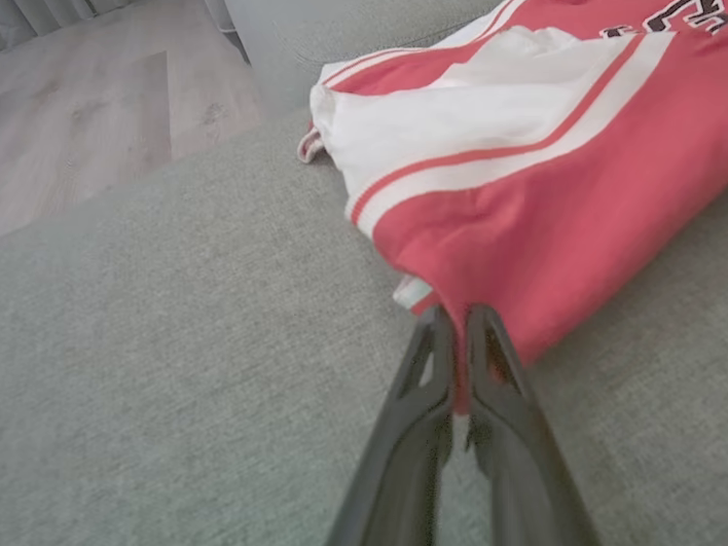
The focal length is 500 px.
Estimate the distance between the camera and the garment at [582, 187]. I need it in m.
0.129m
how far away is point [645, 470] from the camera in this shot
I need it in m.
0.090m
Which is the closer of the two, point [621, 429] or point [274, 437]?
Point [621, 429]
camera-to-point [723, 21] minus camera-to-point [421, 216]? I need it in m.
0.072m
